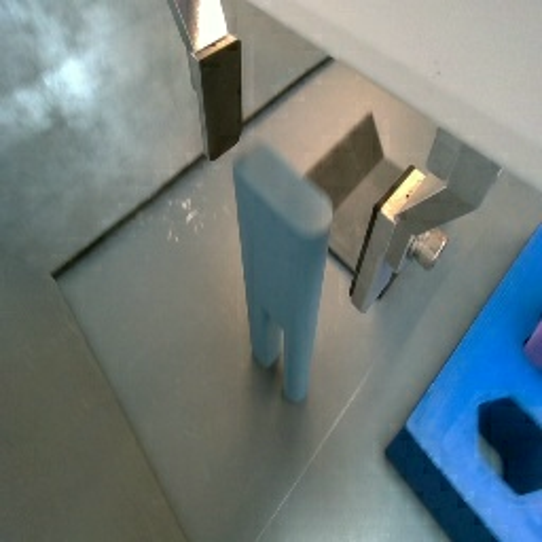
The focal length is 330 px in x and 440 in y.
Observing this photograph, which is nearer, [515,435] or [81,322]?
[515,435]

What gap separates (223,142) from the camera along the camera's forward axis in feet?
0.477

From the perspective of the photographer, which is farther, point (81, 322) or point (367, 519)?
point (81, 322)

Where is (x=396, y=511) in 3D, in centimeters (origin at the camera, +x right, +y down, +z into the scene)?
(9.0, 12.2, 22.4)

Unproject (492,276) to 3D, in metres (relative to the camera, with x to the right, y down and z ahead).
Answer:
(0.211, 0.002, 0.304)

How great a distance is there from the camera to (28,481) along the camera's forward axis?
180 mm

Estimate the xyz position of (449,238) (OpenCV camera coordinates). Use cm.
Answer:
(18.3, -2.6, 32.5)

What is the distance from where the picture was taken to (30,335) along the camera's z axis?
0.247 m

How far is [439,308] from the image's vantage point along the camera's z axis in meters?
0.292

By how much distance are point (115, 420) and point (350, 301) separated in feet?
0.670

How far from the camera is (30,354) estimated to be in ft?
0.774

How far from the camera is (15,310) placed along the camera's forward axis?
254 mm

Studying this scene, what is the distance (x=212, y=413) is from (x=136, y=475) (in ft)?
0.201

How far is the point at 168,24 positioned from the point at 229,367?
11.26 inches

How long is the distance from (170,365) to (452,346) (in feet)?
0.772

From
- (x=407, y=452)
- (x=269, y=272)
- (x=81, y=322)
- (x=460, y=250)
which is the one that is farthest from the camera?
(x=460, y=250)

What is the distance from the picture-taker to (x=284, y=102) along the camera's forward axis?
1.416 feet

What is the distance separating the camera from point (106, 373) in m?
0.273

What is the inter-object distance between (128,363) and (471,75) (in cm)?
27.8

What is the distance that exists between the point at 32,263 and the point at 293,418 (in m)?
0.257

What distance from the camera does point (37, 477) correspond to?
0.605 ft

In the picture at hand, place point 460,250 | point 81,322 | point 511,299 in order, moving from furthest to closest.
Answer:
point 460,250, point 81,322, point 511,299

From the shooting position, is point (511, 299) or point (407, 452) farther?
point (511, 299)
